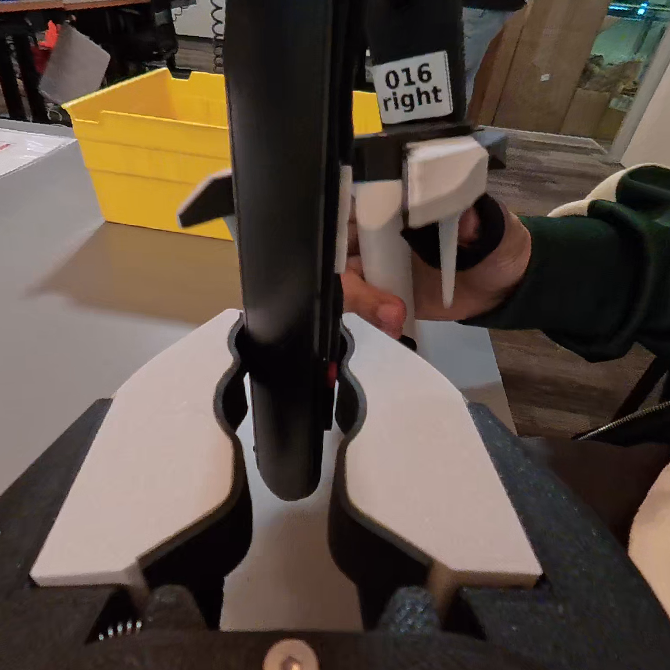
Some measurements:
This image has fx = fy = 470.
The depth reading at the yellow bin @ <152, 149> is 38.1 cm.
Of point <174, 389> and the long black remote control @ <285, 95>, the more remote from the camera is point <174, 389>.
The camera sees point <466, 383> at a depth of 31.6 cm.
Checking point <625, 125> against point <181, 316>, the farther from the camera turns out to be point <625, 125>.
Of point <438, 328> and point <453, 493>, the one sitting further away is point <438, 328>.
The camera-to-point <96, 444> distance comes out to 7.9 cm.
